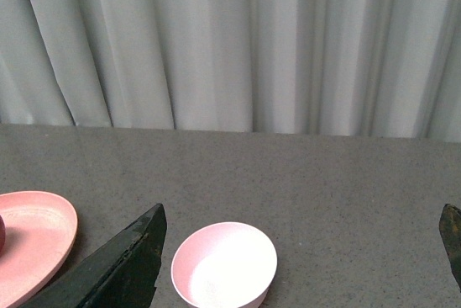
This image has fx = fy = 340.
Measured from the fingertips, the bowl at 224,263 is 374 mm away.
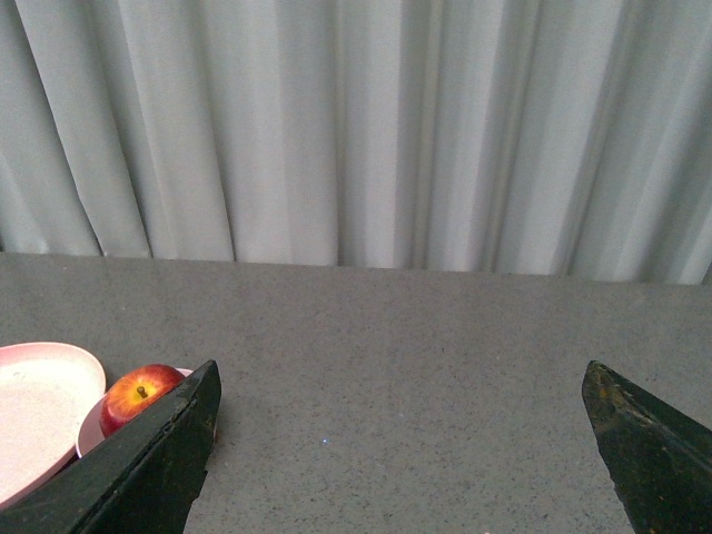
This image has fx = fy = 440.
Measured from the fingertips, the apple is 335 mm away.
